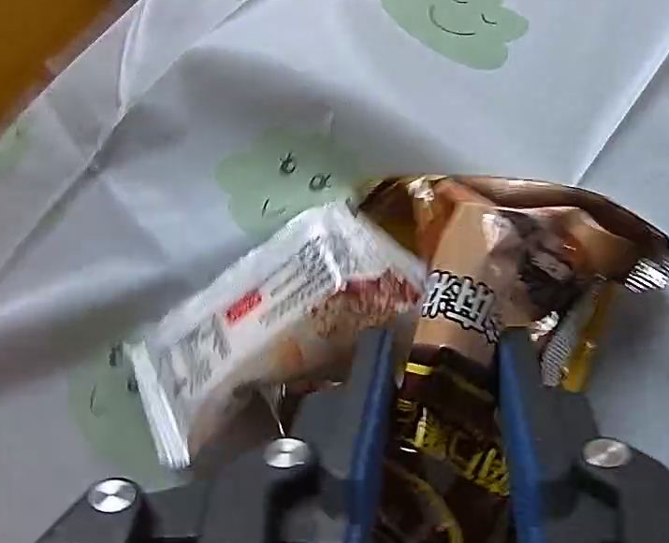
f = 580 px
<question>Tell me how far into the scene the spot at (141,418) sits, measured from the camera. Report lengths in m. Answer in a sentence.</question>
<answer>The range from the camera to the spot at (141,418) is 0.18 metres.</answer>
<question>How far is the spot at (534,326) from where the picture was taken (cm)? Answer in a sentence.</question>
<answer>The camera is separated from the spot at (534,326) by 13 centimetres.</answer>
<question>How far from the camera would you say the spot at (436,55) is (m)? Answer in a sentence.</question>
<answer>Looking through the camera, the spot at (436,55) is about 0.20 metres away.</answer>
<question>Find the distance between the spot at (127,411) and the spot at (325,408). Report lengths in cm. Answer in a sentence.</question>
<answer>The vector from the spot at (127,411) to the spot at (325,408) has a length of 11 centimetres.</answer>
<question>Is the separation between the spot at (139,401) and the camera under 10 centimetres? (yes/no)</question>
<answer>no</answer>
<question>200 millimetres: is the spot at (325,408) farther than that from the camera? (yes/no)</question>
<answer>no</answer>
